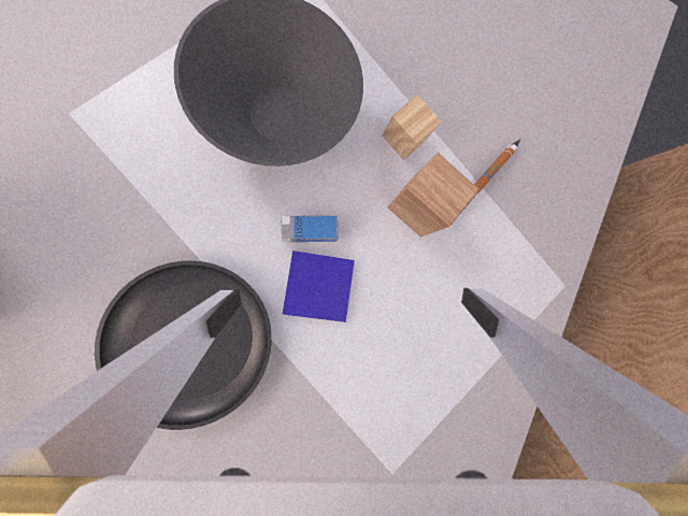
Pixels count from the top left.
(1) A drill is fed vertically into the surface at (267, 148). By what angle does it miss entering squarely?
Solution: 48 deg.
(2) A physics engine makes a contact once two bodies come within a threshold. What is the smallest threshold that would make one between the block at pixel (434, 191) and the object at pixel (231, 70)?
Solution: 6 cm.
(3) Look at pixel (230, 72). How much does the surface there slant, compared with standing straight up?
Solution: 42 deg.
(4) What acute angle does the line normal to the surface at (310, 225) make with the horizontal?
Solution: 90 deg.
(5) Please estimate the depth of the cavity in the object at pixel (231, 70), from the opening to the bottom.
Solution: 5 cm.
